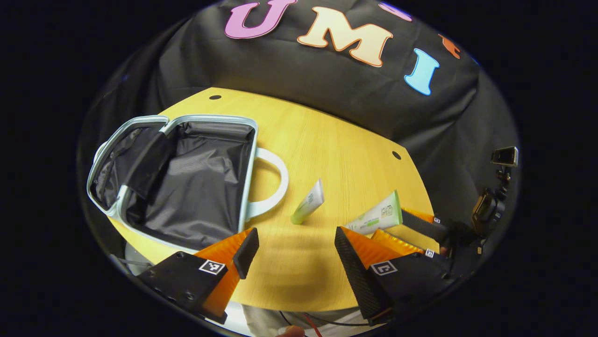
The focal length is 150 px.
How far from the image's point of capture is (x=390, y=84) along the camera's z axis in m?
0.429

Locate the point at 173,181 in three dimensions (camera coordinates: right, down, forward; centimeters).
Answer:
(-25.2, 2.6, 22.1)

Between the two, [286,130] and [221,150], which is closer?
[221,150]

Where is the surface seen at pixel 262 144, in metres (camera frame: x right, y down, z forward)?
(-0.096, -0.077, 0.385)

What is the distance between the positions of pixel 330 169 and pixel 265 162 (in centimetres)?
17.5

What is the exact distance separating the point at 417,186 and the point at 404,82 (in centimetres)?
50.4

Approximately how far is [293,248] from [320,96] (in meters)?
0.611

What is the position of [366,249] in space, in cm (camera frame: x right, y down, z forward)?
(4.9, 6.5, 8.7)

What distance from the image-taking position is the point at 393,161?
0.546m

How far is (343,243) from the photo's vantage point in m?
0.112

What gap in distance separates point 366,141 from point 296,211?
19.32 inches

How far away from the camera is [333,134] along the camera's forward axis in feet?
1.734

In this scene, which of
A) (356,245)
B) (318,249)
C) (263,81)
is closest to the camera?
(356,245)

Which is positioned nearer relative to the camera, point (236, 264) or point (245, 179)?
point (236, 264)

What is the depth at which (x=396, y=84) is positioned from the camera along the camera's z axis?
16.56 inches

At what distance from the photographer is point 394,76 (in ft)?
1.294

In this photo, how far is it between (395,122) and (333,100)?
32.1cm

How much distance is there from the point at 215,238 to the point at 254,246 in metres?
0.127

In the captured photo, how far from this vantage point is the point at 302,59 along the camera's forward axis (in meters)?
0.423

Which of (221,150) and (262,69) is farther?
(262,69)

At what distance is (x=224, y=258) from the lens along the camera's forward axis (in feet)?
0.240

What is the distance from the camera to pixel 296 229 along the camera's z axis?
26.1cm

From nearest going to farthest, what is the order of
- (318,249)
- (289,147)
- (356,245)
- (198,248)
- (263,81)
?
(356,245)
(198,248)
(318,249)
(289,147)
(263,81)
